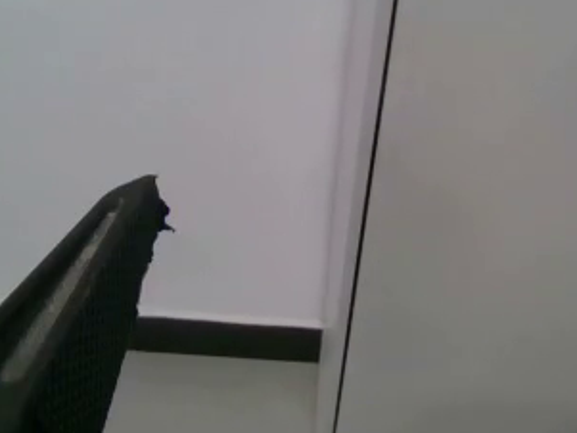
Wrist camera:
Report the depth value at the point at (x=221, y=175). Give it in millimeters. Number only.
813
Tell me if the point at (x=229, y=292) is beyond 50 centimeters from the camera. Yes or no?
yes
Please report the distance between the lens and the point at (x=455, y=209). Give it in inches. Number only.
18.6
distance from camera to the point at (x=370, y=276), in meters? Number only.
0.515
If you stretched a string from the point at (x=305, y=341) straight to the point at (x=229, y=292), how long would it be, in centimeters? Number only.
14.4
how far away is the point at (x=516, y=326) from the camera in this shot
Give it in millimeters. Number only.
550
